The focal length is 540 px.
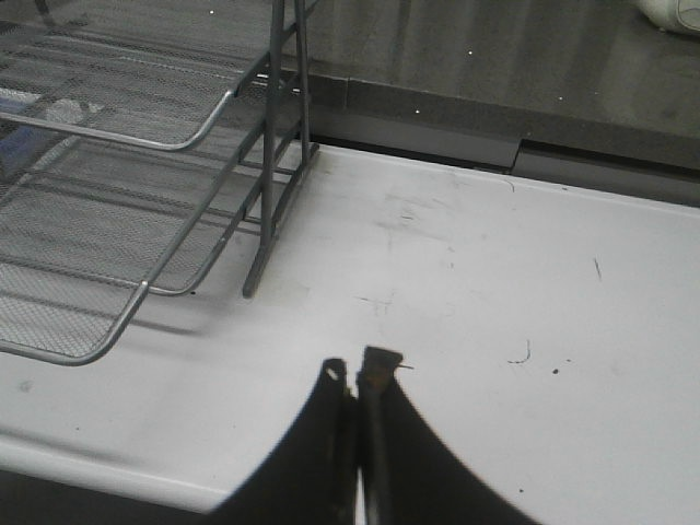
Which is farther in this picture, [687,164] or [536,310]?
[687,164]

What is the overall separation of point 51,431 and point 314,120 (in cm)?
46.5

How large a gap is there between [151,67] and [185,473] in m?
0.335

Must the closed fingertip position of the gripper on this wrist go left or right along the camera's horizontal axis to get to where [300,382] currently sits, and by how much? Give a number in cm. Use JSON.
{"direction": "left", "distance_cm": 4.0}

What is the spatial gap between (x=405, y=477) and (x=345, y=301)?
428mm

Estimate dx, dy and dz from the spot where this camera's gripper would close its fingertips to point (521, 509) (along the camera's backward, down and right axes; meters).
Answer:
(-0.247, 0.142, 0.114)

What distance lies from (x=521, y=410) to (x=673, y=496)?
11.3cm

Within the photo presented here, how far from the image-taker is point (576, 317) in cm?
51.1

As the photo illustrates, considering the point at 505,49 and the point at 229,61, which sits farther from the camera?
the point at 505,49

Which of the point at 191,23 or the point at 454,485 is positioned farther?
the point at 191,23

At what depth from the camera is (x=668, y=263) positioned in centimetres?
58.9

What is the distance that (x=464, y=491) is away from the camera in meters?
0.067

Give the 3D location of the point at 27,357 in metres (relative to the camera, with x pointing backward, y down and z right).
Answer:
(-0.313, 0.062, -0.184)

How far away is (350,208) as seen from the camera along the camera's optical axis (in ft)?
2.007

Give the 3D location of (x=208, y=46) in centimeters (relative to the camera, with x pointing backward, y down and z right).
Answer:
(-52.1, -19.5, -13.3)

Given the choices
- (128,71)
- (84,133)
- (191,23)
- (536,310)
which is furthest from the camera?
(191,23)

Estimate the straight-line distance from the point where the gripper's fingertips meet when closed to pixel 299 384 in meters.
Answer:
0.317

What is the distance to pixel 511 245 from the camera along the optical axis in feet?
1.924

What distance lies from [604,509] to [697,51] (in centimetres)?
81.1

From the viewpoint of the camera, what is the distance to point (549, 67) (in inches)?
29.51

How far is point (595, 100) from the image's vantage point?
67.2cm

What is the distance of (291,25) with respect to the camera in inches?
19.37

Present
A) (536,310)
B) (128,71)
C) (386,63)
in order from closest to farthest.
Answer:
(128,71), (536,310), (386,63)

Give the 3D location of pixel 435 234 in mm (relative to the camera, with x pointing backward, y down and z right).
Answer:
(-589, -17, 98)

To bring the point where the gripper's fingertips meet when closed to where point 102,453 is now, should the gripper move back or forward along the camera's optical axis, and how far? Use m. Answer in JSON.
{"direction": "forward", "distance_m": 0.247}

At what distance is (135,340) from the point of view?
438 mm

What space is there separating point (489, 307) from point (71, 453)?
1.178 feet
